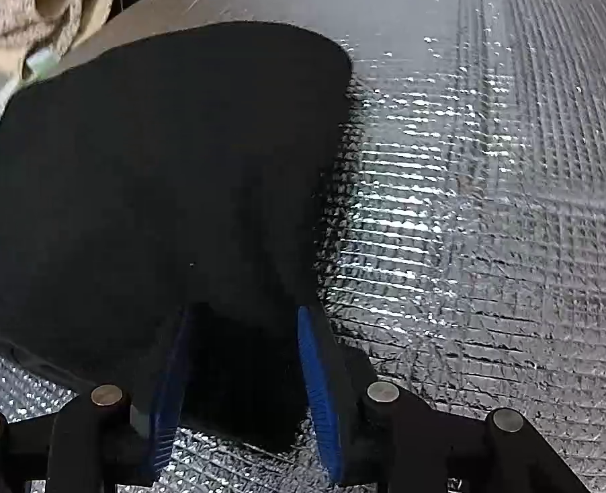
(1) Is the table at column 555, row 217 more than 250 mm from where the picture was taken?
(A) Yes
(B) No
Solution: (B)
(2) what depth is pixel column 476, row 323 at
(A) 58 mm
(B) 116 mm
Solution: (B)
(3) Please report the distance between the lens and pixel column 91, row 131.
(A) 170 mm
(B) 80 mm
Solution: (A)
